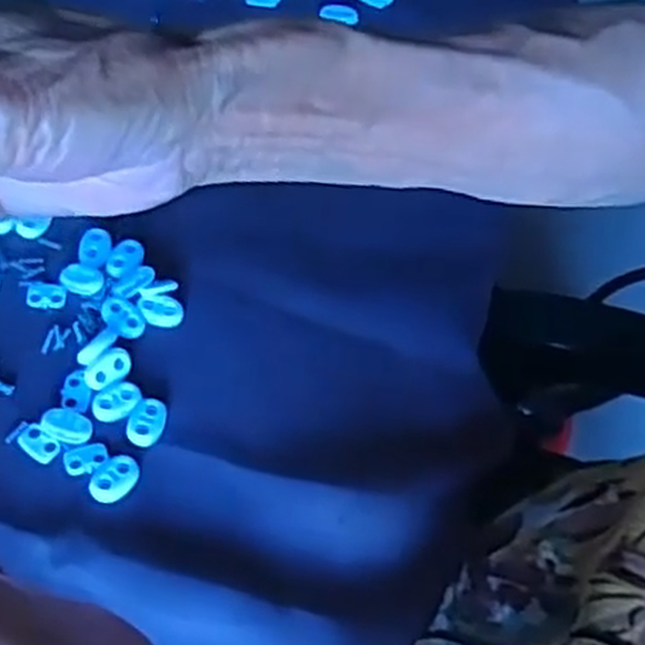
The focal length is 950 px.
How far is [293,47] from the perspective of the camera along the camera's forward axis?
0.263 meters

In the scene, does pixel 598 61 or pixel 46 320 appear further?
pixel 46 320

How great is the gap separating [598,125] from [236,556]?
21.0 centimetres

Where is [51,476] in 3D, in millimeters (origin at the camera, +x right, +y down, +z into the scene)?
(-115, 65, 394)

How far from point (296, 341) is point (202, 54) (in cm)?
22.3

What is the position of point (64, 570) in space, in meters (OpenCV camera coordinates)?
(-0.102, 0.098, 0.368)

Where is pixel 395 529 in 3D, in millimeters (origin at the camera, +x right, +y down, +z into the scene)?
(28, 84, 403)

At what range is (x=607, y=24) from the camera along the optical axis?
1.083ft

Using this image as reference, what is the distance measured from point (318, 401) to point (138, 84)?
23.8 cm

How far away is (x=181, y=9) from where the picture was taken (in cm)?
56.9

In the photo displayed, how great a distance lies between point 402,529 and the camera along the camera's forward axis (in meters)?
0.404

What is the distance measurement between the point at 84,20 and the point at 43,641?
0.144 metres

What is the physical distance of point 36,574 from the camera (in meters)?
0.369

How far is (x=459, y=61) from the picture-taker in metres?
0.299

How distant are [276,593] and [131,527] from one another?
63 millimetres

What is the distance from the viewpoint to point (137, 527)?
0.387 meters

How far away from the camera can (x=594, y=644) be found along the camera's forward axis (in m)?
0.313

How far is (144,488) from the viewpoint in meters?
0.395

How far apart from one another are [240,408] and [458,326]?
0.368 ft
